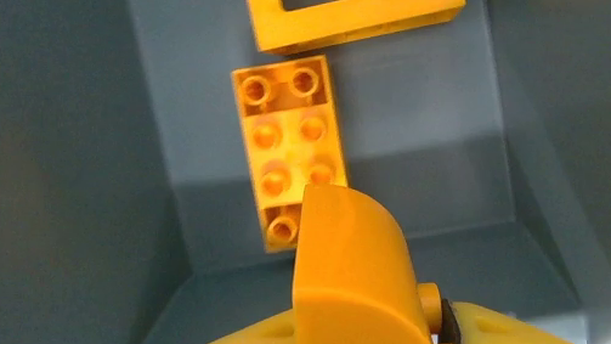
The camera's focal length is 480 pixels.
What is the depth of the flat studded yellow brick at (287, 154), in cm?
16.2
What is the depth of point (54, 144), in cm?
12.2
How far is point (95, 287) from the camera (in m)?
0.128
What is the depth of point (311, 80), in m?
0.160
